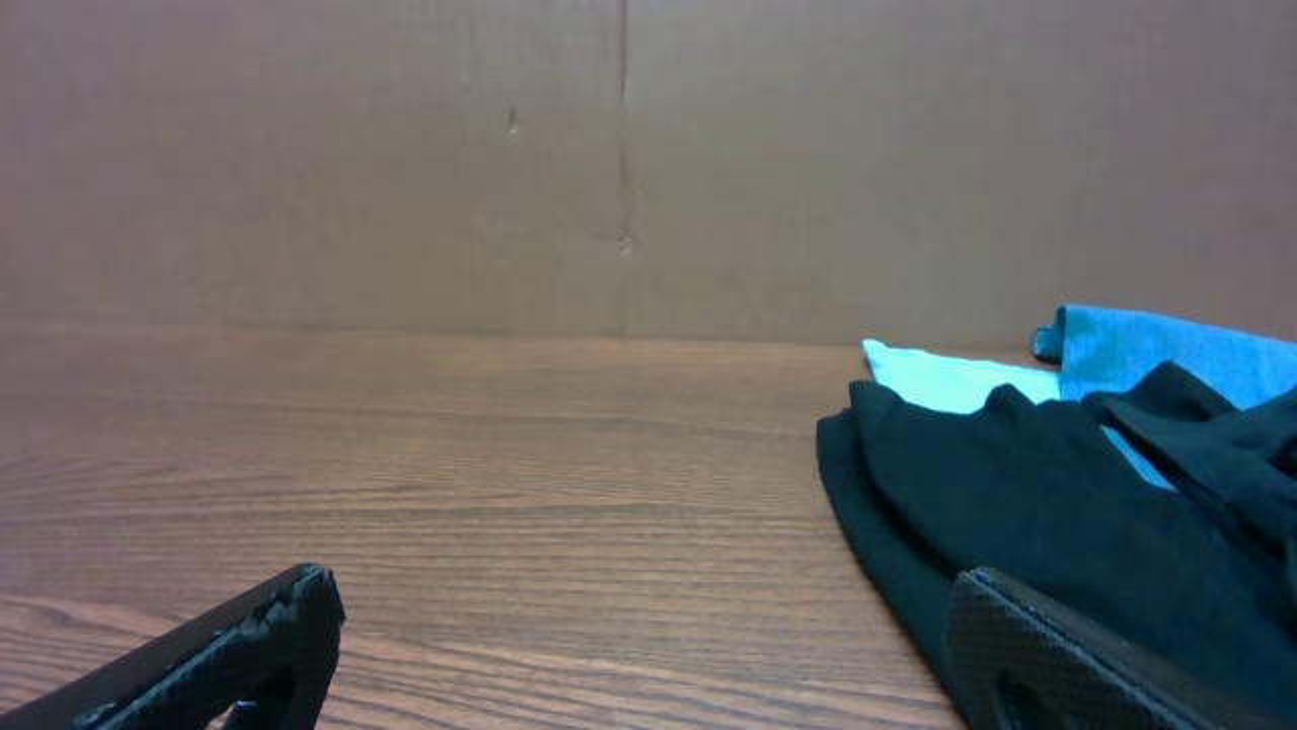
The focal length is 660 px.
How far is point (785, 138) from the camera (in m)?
0.57
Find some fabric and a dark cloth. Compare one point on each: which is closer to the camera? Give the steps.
Fabric: pixel (943, 384), depth ≈ 52.9 cm
Dark cloth: pixel (1002, 487), depth ≈ 37.0 cm
Compare the depths: 37.0 < 52.9
Answer: dark cloth
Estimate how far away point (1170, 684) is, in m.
0.06
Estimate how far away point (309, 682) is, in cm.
8.7
